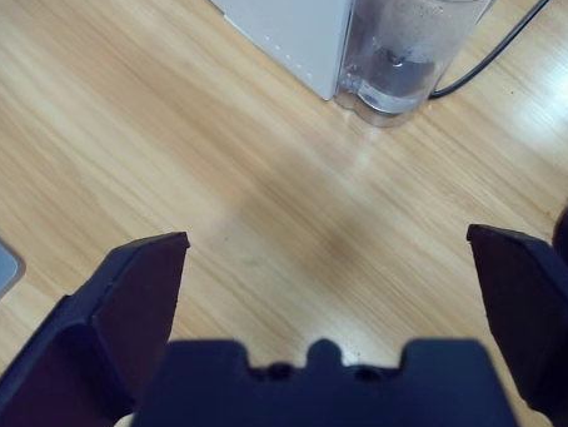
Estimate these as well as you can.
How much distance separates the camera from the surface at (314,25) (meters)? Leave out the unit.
0.27
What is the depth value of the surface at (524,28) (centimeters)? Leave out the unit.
36
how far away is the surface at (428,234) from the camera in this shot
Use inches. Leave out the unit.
12
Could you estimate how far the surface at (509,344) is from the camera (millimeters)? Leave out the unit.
90
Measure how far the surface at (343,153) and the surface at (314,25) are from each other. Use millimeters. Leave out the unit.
102
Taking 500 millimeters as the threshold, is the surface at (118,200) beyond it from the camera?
Nope.
